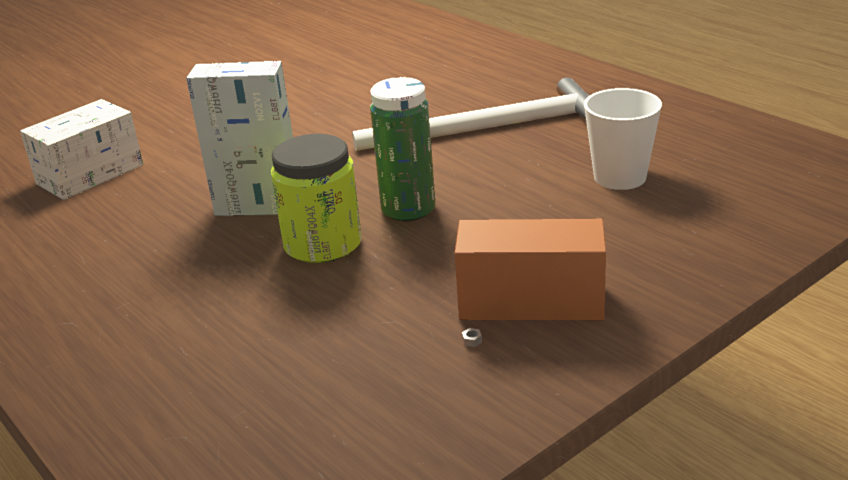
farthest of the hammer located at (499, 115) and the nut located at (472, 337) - the hammer
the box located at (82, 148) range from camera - 120.4 cm
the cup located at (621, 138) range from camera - 109.1 cm
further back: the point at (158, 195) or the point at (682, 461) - the point at (682, 461)
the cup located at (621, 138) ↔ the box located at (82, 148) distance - 63.2 cm
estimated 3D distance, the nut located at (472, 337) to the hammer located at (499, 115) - 43.9 cm
